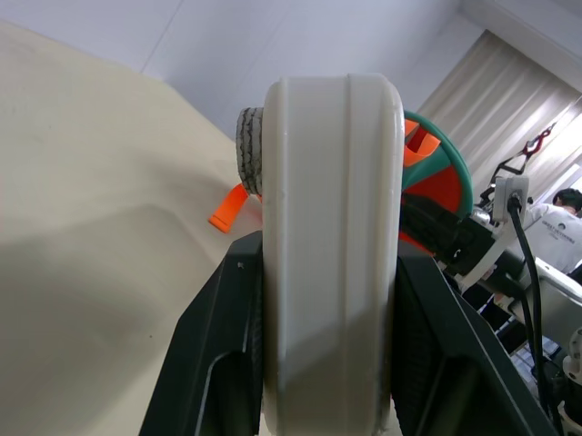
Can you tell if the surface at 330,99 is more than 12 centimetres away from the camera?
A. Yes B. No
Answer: B
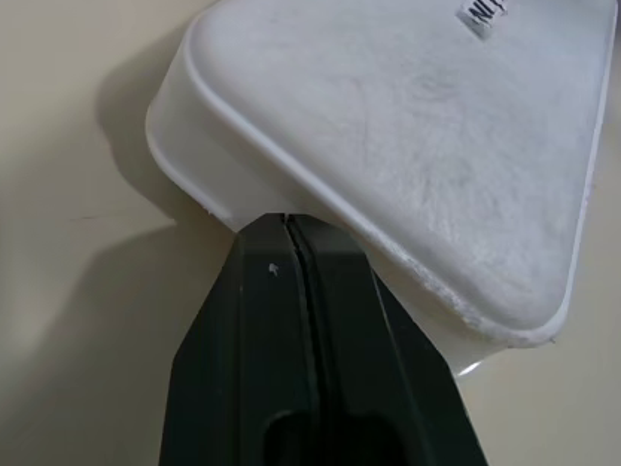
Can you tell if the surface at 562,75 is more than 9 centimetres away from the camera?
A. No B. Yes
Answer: B
